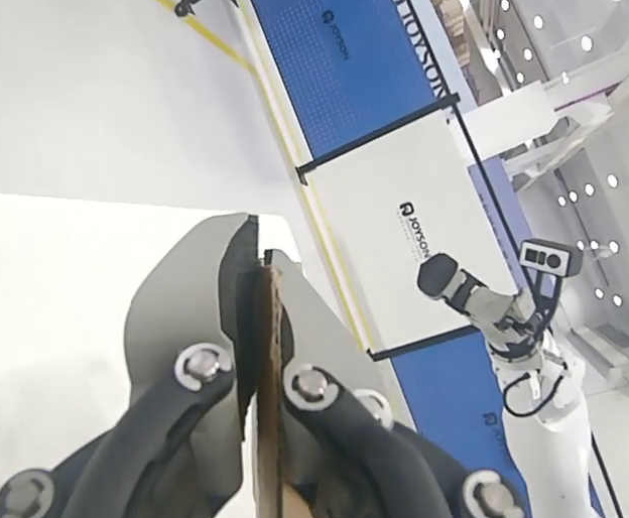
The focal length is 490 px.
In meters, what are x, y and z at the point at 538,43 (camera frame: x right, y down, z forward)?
(2.689, -2.581, 5.966)

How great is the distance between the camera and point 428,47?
10.906 ft

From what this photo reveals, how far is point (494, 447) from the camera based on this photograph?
10.792 feet

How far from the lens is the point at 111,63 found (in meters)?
1.724

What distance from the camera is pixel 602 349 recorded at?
6.604 meters

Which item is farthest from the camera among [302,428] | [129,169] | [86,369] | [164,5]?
[164,5]

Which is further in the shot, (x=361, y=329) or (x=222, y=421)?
(x=361, y=329)

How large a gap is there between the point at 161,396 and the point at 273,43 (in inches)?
156.52

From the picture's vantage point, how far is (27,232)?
0.345m

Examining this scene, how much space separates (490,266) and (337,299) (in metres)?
1.013

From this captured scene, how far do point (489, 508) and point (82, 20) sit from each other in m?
2.002

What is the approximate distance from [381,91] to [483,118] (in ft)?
5.902

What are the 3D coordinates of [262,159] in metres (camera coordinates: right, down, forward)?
(-0.317, -0.604, 2.933)

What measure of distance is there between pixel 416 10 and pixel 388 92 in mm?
592

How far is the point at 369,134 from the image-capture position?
346.3 centimetres

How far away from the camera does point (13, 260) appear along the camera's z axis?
324 mm

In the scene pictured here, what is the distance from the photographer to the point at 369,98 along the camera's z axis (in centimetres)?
344.8

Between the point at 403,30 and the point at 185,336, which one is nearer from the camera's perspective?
the point at 185,336

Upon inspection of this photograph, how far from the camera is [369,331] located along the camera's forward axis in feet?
11.592

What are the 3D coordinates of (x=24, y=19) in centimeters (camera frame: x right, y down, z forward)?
(-87.2, -72.7, 134.9)

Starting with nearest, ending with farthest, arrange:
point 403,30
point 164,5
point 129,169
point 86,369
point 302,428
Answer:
point 302,428
point 86,369
point 129,169
point 164,5
point 403,30

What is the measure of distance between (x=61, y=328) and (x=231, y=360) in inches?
12.02

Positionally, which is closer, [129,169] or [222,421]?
[222,421]
